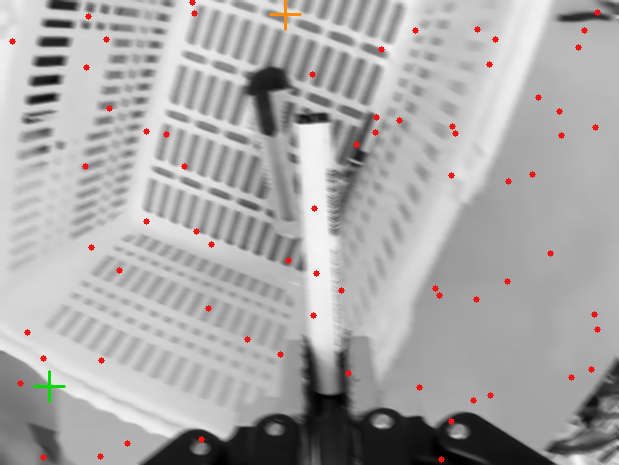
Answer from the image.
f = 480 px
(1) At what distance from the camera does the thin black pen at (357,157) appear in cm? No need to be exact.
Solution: 39
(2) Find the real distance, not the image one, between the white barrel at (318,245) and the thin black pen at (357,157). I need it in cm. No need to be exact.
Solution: 27
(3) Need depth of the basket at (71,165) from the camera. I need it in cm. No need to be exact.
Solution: 32
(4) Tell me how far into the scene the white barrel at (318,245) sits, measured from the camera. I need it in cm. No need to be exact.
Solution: 13
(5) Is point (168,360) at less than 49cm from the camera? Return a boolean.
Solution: True
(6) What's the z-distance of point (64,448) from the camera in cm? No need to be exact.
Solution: 61
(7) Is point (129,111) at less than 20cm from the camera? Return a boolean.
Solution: False
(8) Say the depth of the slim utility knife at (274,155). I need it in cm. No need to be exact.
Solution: 39
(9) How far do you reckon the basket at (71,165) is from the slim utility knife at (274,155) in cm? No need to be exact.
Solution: 16
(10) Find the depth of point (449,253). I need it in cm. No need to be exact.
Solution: 43
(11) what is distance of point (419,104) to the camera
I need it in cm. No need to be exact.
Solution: 29
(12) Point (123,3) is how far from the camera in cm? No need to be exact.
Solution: 29
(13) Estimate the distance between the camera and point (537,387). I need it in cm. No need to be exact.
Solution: 47
